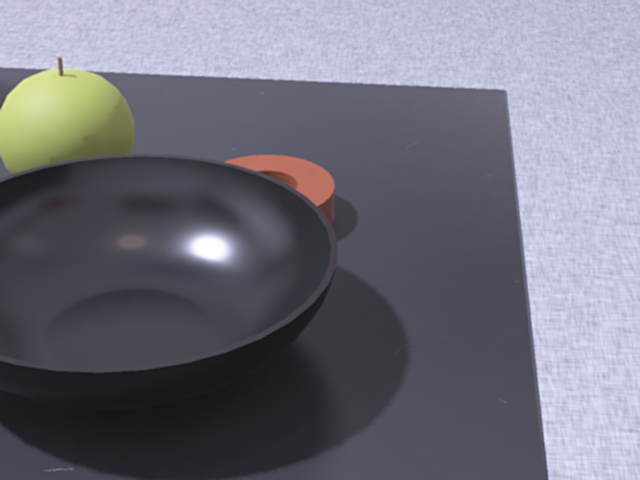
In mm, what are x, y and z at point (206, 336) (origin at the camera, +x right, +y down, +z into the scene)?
(-50, 42, 572)

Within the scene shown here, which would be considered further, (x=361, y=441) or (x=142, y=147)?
(x=142, y=147)

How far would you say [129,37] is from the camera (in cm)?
321.7

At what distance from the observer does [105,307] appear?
23.29 inches

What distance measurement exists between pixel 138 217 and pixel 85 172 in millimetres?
33

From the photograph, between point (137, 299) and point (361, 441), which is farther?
point (137, 299)

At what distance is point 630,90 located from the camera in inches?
116.78

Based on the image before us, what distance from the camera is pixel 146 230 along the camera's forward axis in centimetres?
62.8

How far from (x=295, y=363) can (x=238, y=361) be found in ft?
0.235

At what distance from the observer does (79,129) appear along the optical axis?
652 mm

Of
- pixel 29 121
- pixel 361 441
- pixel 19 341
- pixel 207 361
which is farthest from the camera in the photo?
pixel 29 121

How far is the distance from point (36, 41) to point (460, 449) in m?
2.833

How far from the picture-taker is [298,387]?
1.794ft

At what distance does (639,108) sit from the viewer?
287.8cm

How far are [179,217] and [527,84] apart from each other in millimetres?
2447

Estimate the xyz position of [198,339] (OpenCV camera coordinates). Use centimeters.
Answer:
(-5.3, 4.4, 57.0)

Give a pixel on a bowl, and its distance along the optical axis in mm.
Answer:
(152,277), 613 mm

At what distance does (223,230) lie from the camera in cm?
62.1
